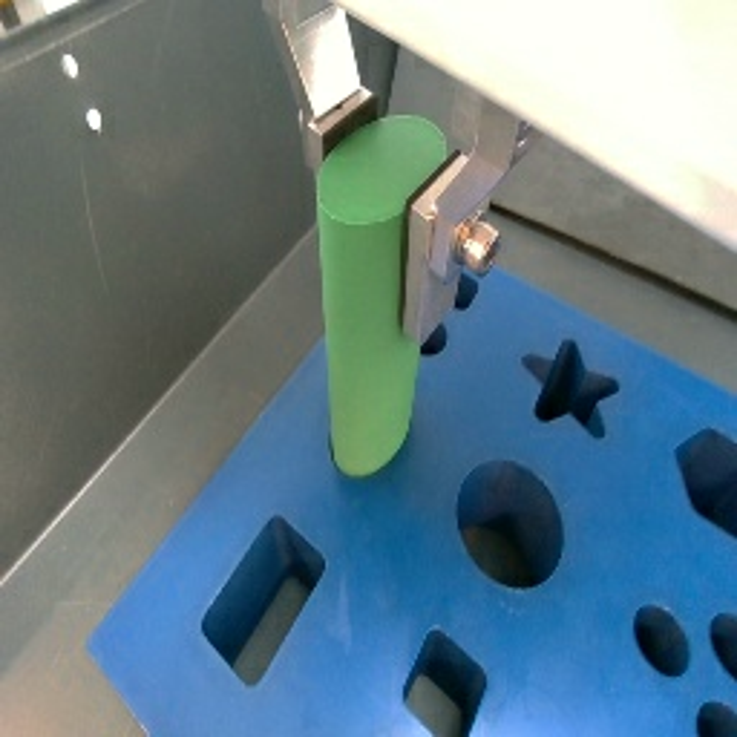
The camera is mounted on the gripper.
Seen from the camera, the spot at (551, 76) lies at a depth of 2.9 inches.
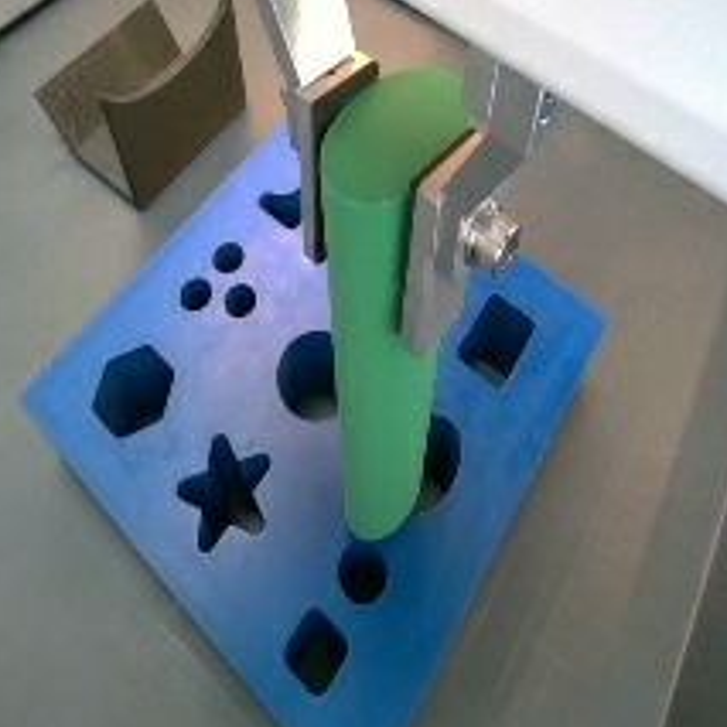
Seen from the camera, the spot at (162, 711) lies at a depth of 10.1 inches.
